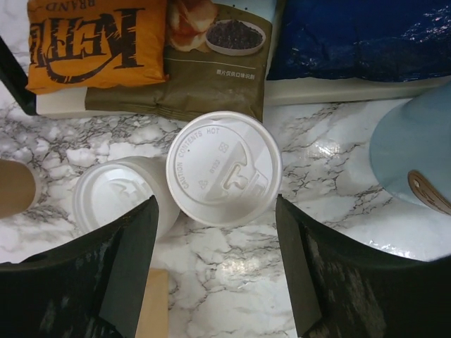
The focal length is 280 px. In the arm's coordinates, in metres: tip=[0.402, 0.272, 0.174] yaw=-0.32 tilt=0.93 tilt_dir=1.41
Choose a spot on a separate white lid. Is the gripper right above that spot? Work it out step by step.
Separate white lid: pixel (224, 162)
Going straight down, the gripper lands at: (234, 200)
Gap right in the picture: about -0.007 m
Gap up in the picture: about 0.028 m
Picture right, in the arm's axes = (cos(yaw), sin(yaw)) = (cos(-0.32), sin(-0.32)) = (0.949, -0.315)
Picture up, in the arm's axes = (-sin(yaw), cos(yaw)) = (0.315, 0.949)
Move = gap right * picture right + gap up * picture up = -0.007 * (0.949, -0.315) + 0.028 * (0.315, 0.949) = (0.002, 0.029) m
New position = tip + move = (0.402, 0.272) + (0.002, 0.029) = (0.404, 0.301) m
Distance to move = sqrt(0.002^2 + 0.029^2) = 0.029 m
Lined up (within 0.02 m)? 0.029 >= 0.02, so no
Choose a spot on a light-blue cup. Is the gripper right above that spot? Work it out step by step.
Light-blue cup: pixel (411, 140)
Going straight down, the gripper lands at: (234, 200)
Gap right in the picture: about 0.123 m
Gap up in the picture: about 0.041 m
Picture right, in the arm's axes = (cos(yaw), sin(yaw)) = (cos(-0.32), sin(-0.32)) = (0.949, -0.315)
Picture up, in the arm's axes = (-sin(yaw), cos(yaw)) = (0.315, 0.949)
Move = gap right * picture right + gap up * picture up = 0.123 * (0.949, -0.315) + 0.041 * (0.315, 0.949) = (0.130, 0.000) m
New position = tip + move = (0.402, 0.272) + (0.130, 0.000) = (0.532, 0.272) m
Distance to move = sqrt(0.130^2 + 0.000^2) = 0.130 m
Lined up (within 0.02 m)? 0.130 >= 0.02, so no
